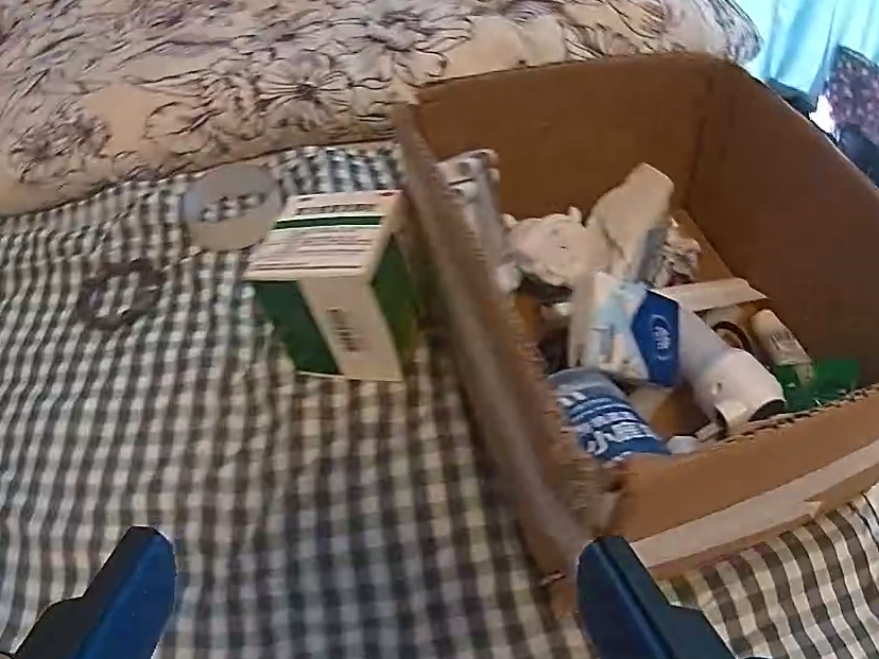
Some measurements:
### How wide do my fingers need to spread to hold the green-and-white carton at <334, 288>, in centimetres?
Probably around 9.5 cm.

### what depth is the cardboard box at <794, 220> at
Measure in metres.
About 0.347 m.

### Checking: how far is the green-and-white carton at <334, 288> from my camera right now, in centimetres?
It's 35.8 cm away.

